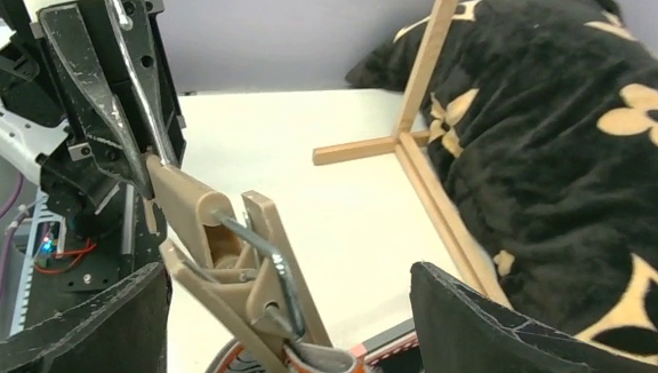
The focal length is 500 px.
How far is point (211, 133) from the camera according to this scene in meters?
0.756

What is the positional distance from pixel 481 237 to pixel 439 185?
9.0 centimetres

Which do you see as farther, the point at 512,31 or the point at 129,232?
the point at 512,31

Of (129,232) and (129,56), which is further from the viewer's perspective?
(129,232)

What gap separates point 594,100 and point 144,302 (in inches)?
23.51

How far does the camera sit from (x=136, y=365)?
11.0 centimetres

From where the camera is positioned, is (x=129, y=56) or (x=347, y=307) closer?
(x=129, y=56)

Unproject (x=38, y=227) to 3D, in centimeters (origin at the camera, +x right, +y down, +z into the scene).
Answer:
(-37.5, 5.2, 60.7)

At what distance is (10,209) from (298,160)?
1.312ft

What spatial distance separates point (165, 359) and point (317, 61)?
0.564 meters

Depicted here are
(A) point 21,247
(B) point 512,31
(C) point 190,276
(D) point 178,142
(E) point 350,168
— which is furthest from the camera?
(E) point 350,168

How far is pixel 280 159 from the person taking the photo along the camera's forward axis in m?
0.739

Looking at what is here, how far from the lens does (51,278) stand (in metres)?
0.564

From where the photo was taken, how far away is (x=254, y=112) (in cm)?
79.4

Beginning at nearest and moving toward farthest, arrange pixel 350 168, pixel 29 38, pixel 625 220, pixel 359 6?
pixel 29 38
pixel 625 220
pixel 350 168
pixel 359 6

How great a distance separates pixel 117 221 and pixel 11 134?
16.9cm

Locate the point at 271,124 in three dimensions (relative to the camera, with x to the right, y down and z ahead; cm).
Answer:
(-9.3, -9.8, 78.4)

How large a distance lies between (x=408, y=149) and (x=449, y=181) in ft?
0.253

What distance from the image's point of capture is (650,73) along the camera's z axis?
0.610 m

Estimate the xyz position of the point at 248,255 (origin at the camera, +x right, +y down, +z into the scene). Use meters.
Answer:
(-0.019, 0.017, 0.116)

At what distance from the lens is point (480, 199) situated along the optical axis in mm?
652

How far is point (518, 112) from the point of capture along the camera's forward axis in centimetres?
62.2

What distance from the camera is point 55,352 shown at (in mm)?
76
